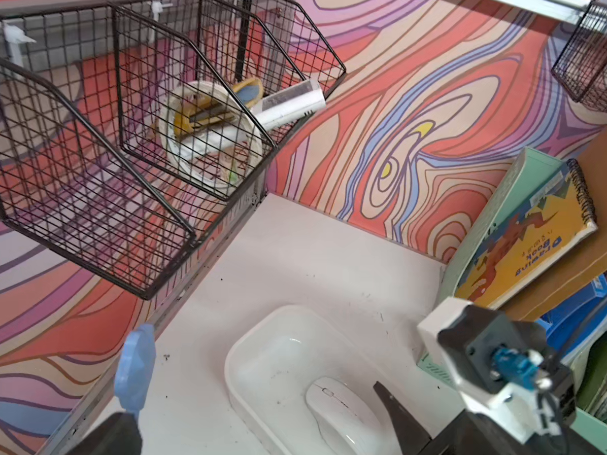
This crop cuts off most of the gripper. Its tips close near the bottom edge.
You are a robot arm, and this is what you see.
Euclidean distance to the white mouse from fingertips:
376 millimetres
